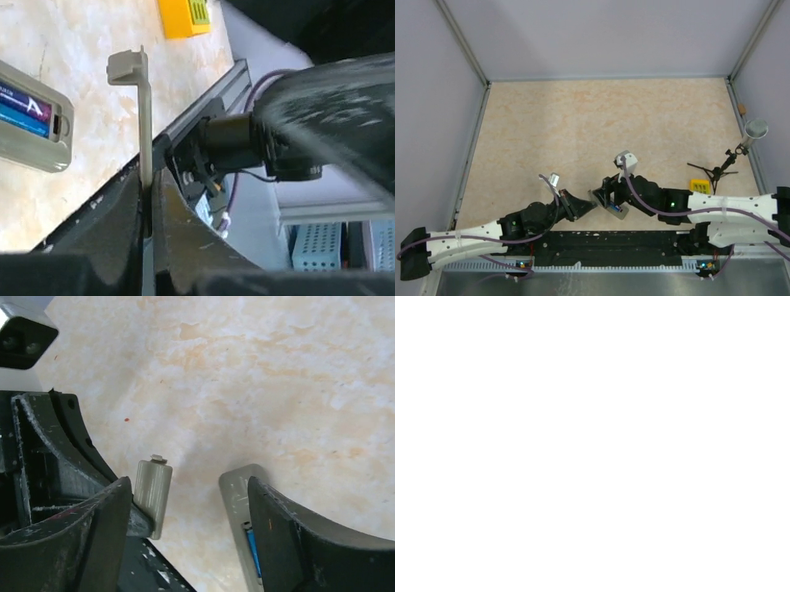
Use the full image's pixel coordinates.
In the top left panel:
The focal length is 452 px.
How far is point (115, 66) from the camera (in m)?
0.118
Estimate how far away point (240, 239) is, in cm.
59.9
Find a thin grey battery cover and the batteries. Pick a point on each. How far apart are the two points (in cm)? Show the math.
Thin grey battery cover: pixel (129, 67), depth ≈ 11.5 cm
Batteries: pixel (18, 107), depth ≈ 23.6 cm
Difference in the image plane ≈ 6.5 cm
Depth difference = 23.6 - 11.5 = 12.1 cm
Distance = √(difference in the image plane² + depth difference²) = √(6.5² + 12.1²) = 13.7 cm
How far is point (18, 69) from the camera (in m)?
0.246
